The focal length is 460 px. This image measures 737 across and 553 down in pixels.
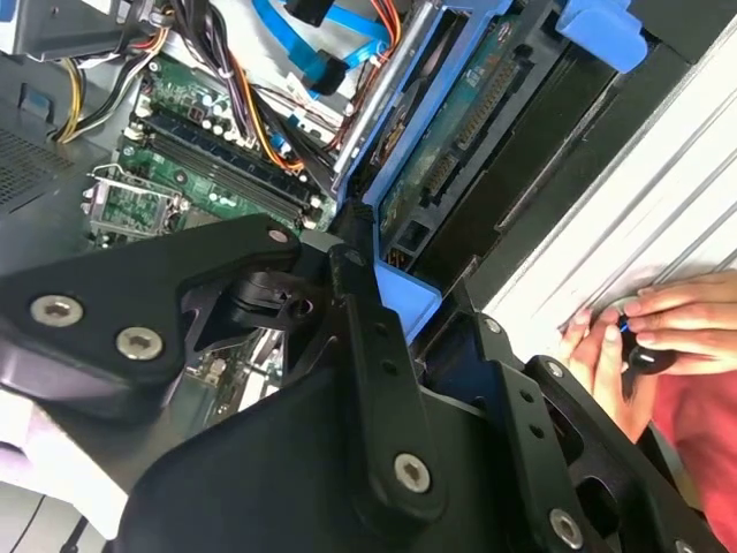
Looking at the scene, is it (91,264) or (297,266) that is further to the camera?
(297,266)

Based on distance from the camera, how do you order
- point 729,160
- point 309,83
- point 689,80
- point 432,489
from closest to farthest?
point 432,489, point 309,83, point 689,80, point 729,160

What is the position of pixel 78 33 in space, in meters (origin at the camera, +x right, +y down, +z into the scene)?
(-0.149, -0.125, 0.234)

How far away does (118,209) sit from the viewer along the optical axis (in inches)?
15.28

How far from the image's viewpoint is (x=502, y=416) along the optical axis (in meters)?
0.085

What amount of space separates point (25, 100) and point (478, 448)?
16.83 inches

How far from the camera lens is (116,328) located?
0.216ft

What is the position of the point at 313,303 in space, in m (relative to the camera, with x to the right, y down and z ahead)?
(-0.013, 0.007, 0.110)

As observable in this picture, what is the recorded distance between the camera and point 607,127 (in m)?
0.195

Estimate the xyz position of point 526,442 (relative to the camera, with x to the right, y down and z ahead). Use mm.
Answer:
(28, 29, 79)

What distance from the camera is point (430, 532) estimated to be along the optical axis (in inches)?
2.46

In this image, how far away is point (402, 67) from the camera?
0.678 ft

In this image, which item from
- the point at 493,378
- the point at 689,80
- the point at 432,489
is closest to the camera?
the point at 432,489

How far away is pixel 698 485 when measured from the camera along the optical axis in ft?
2.068

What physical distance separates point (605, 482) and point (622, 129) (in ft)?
0.519

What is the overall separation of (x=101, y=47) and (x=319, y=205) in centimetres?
17.6

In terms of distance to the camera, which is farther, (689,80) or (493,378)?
(689,80)

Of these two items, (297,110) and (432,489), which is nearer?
(432,489)

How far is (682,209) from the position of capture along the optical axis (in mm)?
399

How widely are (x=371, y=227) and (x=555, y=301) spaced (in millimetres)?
368

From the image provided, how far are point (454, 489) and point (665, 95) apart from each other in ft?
0.635

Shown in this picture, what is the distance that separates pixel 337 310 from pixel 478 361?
38 mm

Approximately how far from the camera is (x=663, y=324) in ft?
1.324
